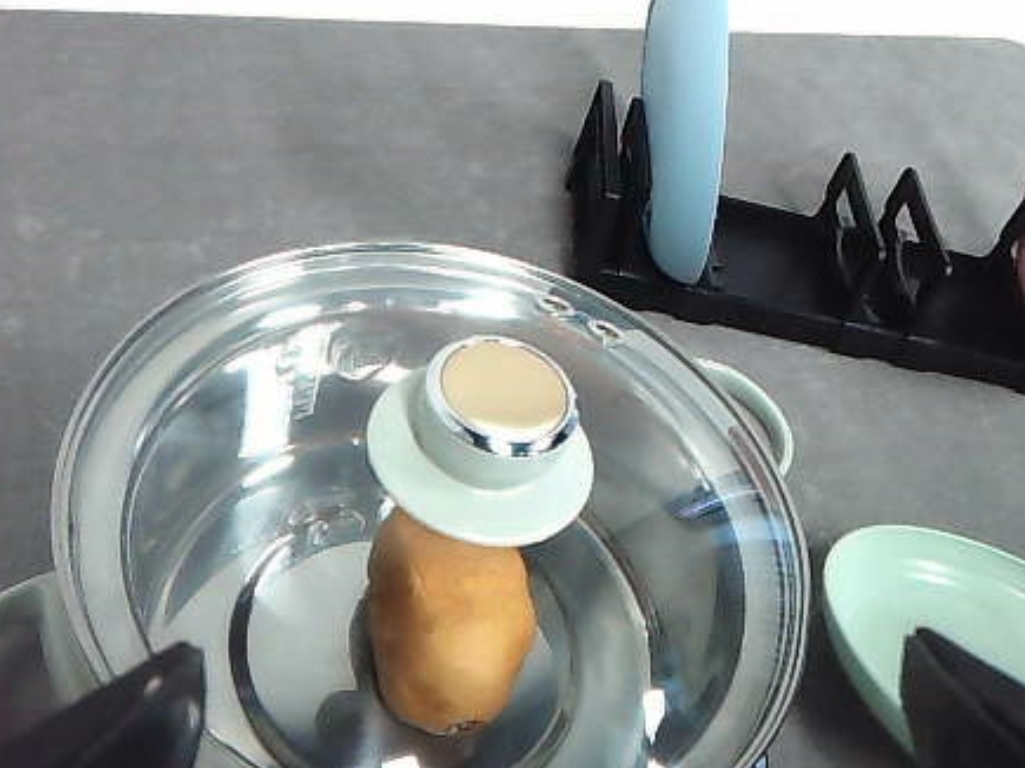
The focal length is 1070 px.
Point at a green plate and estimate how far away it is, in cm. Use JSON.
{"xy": [894, 578], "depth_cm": 54.3}
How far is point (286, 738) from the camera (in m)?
0.393
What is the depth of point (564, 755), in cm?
41.9
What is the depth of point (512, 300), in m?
0.423
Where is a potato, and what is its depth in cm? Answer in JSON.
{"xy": [448, 601], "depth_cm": 36.9}
